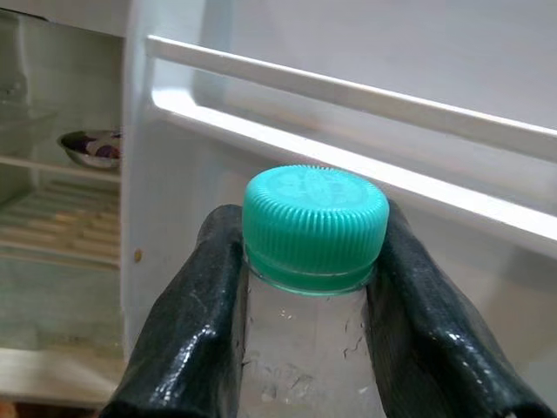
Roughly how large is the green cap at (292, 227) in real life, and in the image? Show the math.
Physical span ≈ 2.8 cm
Opposite edges: (243, 221), (383, 239)
Span in the image = √((383 − 243)² + (239 − 221)²) = 141 px
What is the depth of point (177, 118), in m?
0.268
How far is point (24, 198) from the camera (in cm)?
75.1
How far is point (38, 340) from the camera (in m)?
0.687
